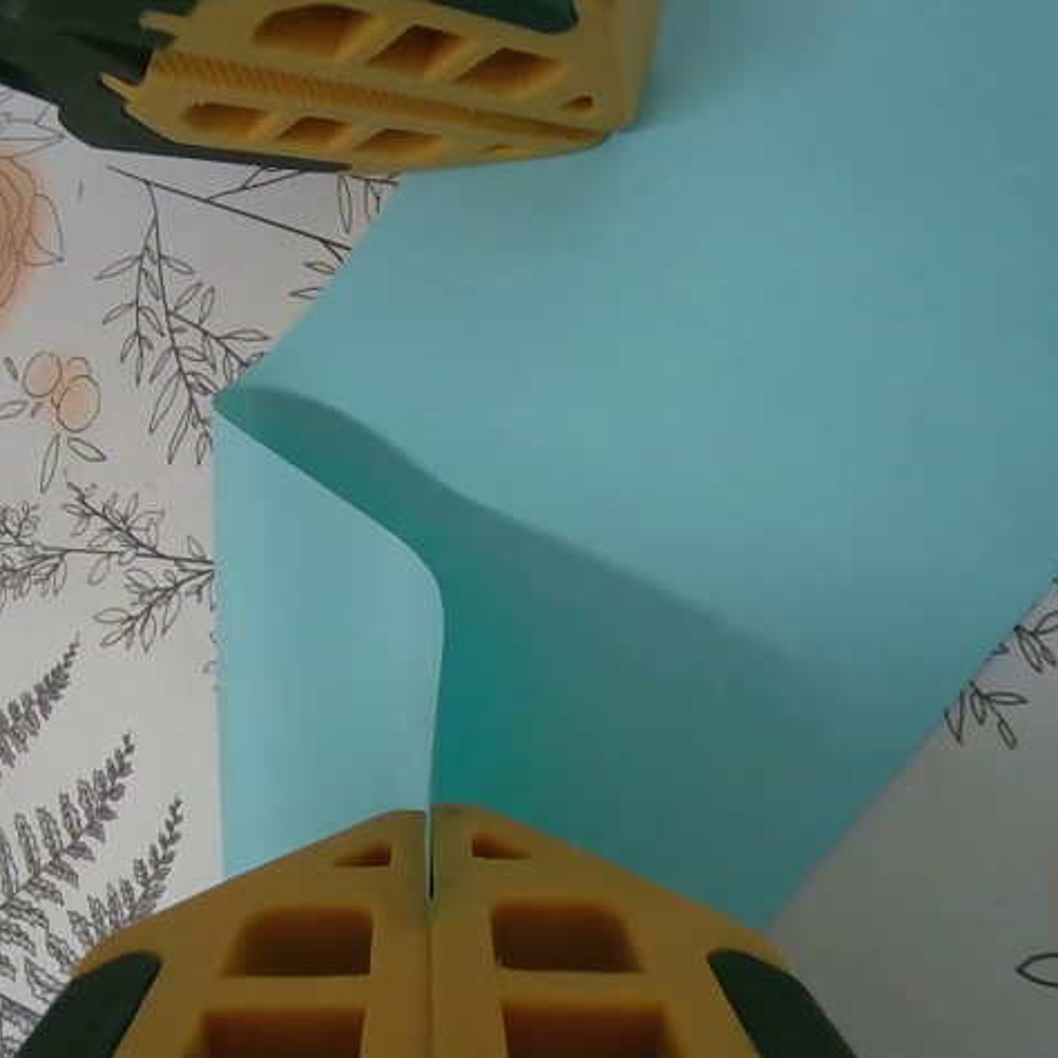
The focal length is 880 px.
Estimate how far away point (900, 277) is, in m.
0.102
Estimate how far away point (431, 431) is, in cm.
11.9
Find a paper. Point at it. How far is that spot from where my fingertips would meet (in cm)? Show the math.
Where the fingertips would meet: pixel (431, 854), depth ≈ 9.4 cm
Paper: pixel (715, 400), depth ≈ 10.6 cm
Forward = object depth - fingertip depth = 10.6 - 9.4 = 1.2 cm
Right of the fingertips ≈ 3.4 cm
Down from the fingertips ≈ -5.0 cm
Total distance = √(forward² + right² + down²) = √(1.2² + 3.4² + (-5.0)²) = 6.2 cm
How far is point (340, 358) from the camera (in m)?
0.127
